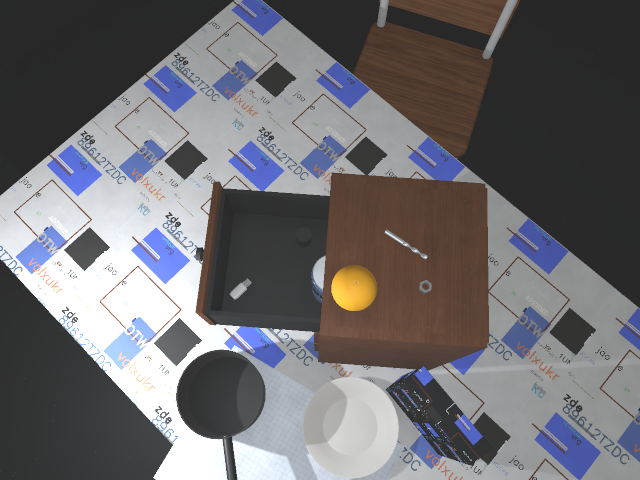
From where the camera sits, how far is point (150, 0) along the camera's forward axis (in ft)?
8.406

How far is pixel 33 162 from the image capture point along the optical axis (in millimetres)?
2326

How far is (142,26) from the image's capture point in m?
2.521

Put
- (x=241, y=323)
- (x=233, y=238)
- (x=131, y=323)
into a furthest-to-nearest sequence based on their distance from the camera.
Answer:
(x=131, y=323)
(x=233, y=238)
(x=241, y=323)

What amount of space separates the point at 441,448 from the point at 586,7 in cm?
220.0

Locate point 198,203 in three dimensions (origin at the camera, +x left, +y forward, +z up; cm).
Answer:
(33.6, 157.2, 10.1)

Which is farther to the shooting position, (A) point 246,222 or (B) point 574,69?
(B) point 574,69

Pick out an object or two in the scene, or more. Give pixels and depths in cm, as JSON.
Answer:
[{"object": "box", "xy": [438, 417], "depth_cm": 111.6}, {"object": "plate", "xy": [350, 427], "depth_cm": 139.8}]

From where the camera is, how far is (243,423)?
1399 millimetres

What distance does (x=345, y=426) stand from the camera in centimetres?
139.9

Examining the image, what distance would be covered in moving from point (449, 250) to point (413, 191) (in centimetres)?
12.6

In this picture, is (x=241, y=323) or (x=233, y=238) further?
(x=233, y=238)

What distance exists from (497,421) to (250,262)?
0.750m

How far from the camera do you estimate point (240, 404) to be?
1.412 m

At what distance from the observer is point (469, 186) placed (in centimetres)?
103.8

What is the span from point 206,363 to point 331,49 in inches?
62.81

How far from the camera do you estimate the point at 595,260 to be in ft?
7.291

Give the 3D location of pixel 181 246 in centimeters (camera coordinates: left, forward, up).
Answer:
(37.4, 153.5, -1.8)
